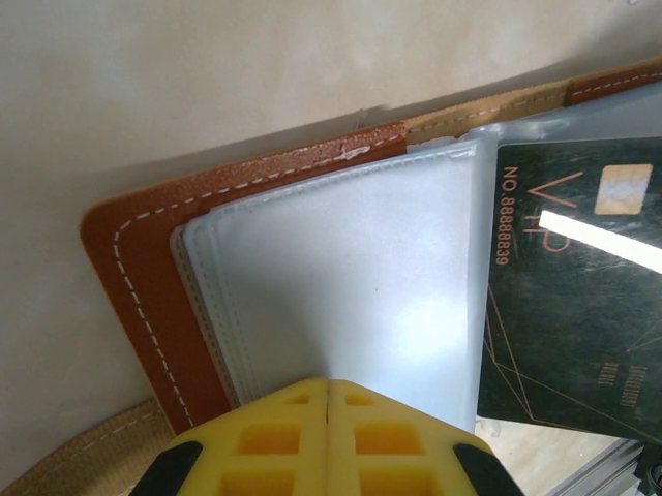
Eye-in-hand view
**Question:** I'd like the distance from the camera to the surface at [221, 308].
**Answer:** about 2.9 inches

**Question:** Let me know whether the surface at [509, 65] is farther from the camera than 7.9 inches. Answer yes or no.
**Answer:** no

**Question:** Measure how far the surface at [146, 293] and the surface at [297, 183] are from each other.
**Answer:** about 1.3 inches

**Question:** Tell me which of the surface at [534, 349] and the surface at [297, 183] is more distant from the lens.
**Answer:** the surface at [534, 349]

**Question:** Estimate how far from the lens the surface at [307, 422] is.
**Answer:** about 2.8 inches

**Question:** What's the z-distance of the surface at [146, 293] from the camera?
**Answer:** about 2.7 inches

